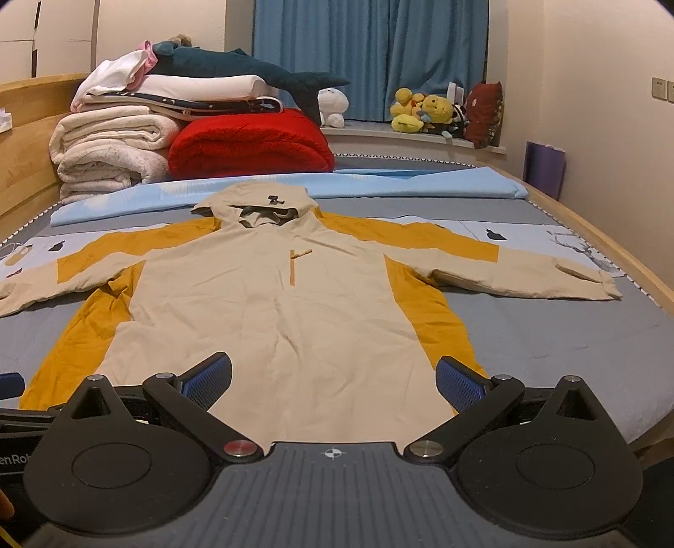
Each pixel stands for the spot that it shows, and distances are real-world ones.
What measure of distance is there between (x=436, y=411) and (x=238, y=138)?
92.0cm

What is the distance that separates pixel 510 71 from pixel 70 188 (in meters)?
2.097

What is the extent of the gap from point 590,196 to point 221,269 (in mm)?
1499

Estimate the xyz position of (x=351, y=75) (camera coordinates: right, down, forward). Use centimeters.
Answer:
(11.7, -136.7, 176.7)

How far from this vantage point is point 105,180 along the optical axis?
2.914 ft

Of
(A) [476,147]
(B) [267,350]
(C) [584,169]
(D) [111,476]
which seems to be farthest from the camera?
(A) [476,147]

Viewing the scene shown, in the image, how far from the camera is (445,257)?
58.0cm

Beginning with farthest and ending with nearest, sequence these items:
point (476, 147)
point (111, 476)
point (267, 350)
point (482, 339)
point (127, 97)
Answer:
point (476, 147), point (127, 97), point (482, 339), point (267, 350), point (111, 476)

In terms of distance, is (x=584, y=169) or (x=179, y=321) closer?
(x=179, y=321)

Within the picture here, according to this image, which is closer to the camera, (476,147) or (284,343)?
(284,343)

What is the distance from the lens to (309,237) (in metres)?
0.652

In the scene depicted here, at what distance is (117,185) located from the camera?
2.917 ft

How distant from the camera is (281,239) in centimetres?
63.4

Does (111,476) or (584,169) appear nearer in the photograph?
(111,476)

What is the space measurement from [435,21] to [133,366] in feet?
7.967

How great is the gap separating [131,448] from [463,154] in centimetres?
171.5

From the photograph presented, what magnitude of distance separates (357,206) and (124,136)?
87.7cm

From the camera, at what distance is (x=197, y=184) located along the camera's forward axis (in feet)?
2.947

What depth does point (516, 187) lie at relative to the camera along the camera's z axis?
1.034 metres

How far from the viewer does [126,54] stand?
1.017 m

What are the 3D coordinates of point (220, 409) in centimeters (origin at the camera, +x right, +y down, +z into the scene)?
(-11.7, 13.2, 29.4)

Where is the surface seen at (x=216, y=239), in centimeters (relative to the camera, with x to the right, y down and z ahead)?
(-24.3, -8.9, 61.5)

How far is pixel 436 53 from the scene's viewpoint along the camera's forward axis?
1.674 meters
